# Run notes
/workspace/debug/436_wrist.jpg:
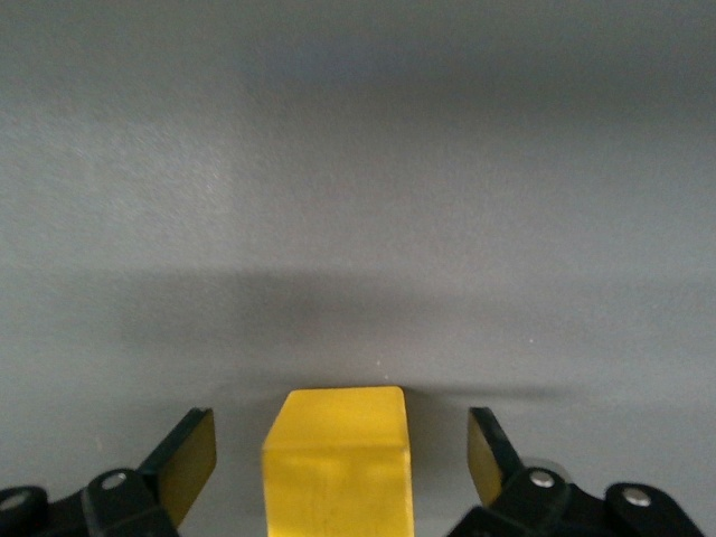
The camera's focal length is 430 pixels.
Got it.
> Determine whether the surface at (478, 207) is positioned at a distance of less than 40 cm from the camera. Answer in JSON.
{"result": true}
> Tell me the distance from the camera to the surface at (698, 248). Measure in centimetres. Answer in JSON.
{"result_cm": 17.9}
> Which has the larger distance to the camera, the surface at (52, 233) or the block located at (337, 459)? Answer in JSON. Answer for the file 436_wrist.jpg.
{"result": "surface at (52, 233)"}
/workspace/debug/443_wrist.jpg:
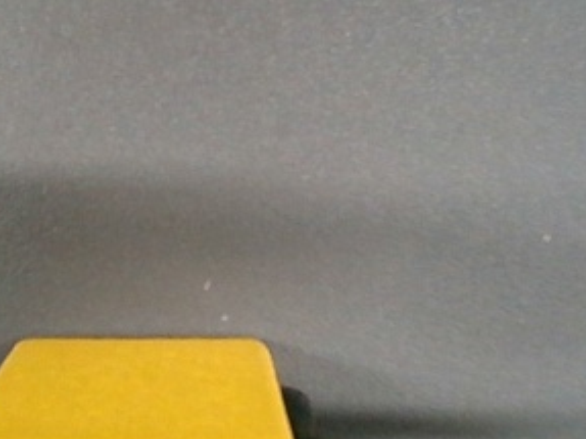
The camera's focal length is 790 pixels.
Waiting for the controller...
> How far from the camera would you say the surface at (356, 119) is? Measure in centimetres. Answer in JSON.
{"result_cm": 15.2}
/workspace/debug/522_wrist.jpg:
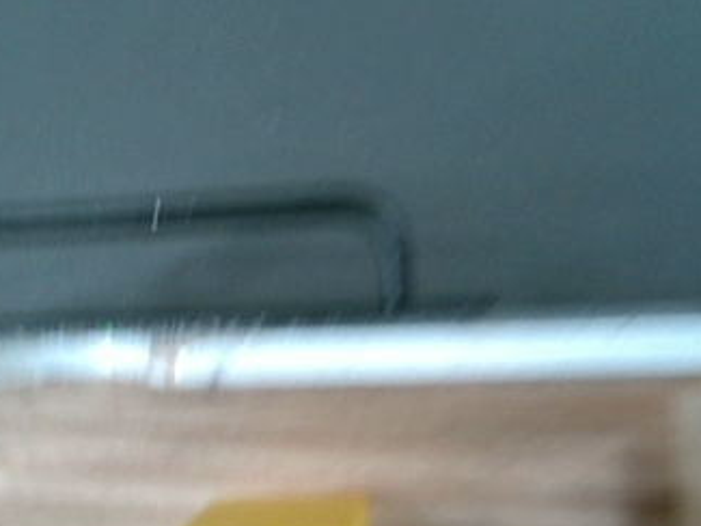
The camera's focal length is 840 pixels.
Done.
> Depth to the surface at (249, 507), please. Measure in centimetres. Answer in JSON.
{"result_cm": 23.0}
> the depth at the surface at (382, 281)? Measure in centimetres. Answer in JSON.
{"result_cm": 35.9}
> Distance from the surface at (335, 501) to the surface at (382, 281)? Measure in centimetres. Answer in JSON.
{"result_cm": 14.0}
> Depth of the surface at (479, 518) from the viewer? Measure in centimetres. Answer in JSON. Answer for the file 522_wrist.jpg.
{"result_cm": 24.1}
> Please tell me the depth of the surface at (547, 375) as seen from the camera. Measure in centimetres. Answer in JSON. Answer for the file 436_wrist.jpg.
{"result_cm": 18.5}
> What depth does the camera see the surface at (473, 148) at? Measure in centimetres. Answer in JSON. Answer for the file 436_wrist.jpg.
{"result_cm": 17.7}
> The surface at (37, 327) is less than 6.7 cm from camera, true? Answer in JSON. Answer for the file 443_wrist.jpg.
{"result": false}
